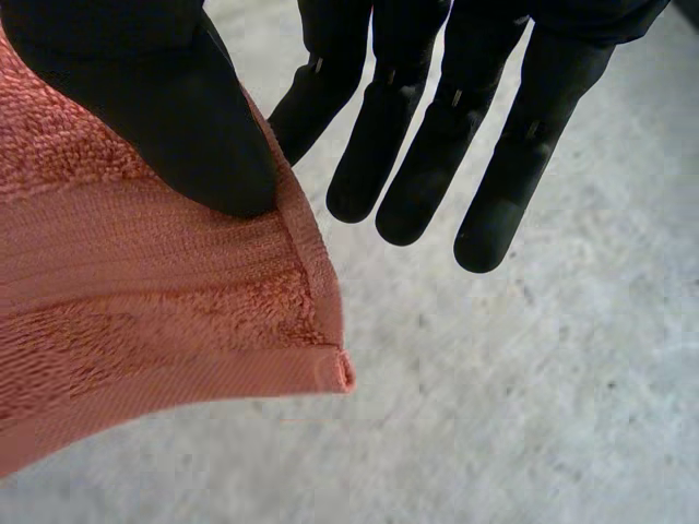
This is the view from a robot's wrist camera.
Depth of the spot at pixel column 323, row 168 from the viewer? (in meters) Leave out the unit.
0.479
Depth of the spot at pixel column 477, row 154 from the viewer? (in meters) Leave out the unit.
0.530
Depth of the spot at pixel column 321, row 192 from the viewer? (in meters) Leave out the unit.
0.471
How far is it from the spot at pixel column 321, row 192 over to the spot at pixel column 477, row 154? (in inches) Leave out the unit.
8.1
